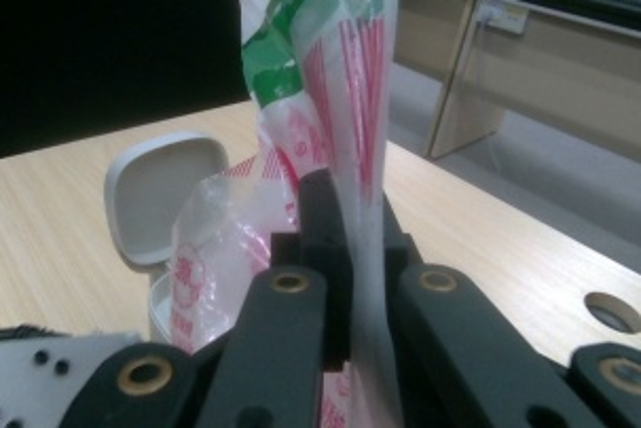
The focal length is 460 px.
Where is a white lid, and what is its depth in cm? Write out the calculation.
Location: (155, 172)
Opposite edges: (117, 246), (190, 132)
Size in pixels = √((190 − 117)² + (246 − 132)²) = 135 px
Actual size ≈ 7.4 cm
Distance from the camera = focal length × actual size / size in pixels = 460 × 7.4 / 135 = 25.2 cm
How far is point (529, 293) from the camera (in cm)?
43.4
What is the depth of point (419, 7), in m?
1.70
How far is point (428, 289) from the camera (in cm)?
6.9
